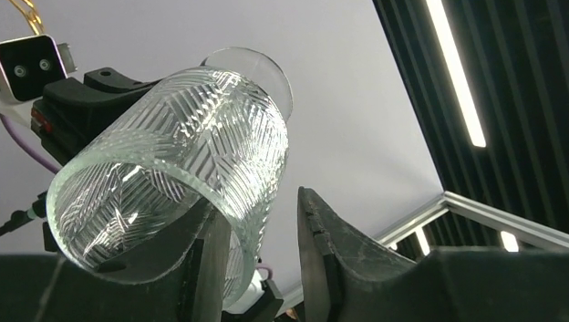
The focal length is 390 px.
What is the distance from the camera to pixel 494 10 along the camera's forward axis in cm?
233.0

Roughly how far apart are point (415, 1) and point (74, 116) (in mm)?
2766

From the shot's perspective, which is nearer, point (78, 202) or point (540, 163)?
point (78, 202)

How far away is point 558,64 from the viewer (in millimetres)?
2187

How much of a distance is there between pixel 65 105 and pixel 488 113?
2.905 metres

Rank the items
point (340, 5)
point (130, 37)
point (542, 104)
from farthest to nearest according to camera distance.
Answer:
point (542, 104) → point (340, 5) → point (130, 37)

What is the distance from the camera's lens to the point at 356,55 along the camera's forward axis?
0.861 meters

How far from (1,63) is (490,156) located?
120.36 inches

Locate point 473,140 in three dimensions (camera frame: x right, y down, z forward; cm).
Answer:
(133.5, -14.5, 281.6)

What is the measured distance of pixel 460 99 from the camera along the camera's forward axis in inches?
107.00

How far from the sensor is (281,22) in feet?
2.594

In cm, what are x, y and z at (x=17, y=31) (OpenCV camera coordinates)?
(-45.8, -22.2, 64.1)

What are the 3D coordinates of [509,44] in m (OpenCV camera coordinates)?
(1.341, -0.699, 2.352)

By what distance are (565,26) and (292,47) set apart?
6.546ft

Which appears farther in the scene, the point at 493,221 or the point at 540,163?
the point at 540,163

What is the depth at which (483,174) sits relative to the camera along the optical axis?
290.4cm

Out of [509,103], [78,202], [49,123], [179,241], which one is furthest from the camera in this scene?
[509,103]

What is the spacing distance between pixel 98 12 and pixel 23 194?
1.166 ft

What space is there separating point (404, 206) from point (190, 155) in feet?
2.984

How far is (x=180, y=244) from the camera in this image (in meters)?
0.086

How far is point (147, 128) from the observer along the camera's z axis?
0.124 meters

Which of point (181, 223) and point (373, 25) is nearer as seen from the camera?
point (181, 223)

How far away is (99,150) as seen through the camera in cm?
11.6
